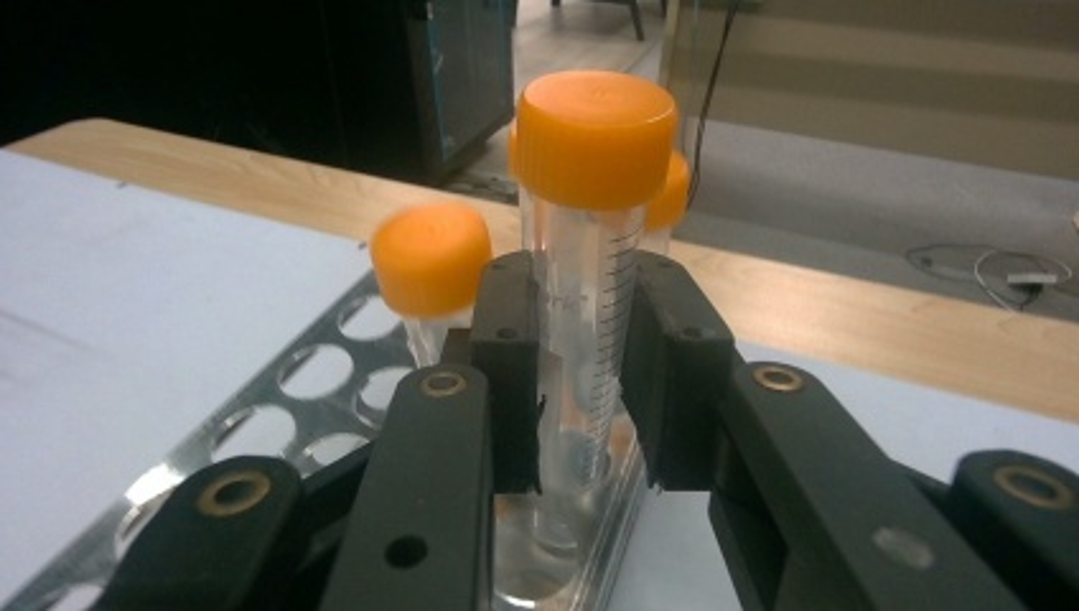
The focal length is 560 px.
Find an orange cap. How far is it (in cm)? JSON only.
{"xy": [433, 240], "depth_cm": 9.5}
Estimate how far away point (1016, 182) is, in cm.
182.6
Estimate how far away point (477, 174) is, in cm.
183.5
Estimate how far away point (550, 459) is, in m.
0.101
